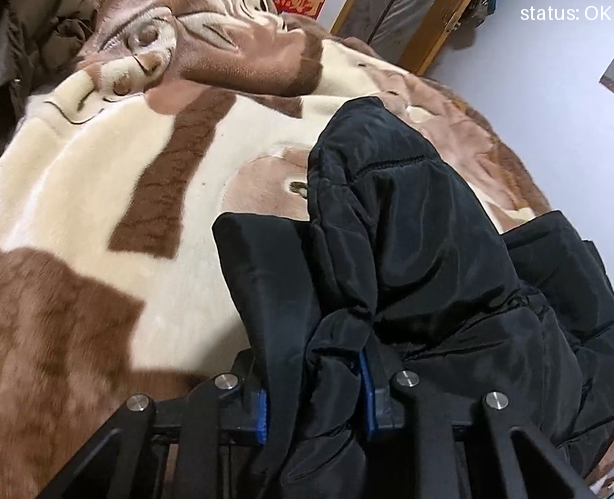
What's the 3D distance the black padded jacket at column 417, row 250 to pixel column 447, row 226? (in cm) 2.0
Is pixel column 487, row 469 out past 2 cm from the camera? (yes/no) Yes.
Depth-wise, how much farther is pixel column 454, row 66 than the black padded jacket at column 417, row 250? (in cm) 189.3
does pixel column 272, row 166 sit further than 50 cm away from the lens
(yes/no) No.
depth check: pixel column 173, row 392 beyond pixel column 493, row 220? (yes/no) No.
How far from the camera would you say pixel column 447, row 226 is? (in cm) 11.0
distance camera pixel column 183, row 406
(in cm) 7.0
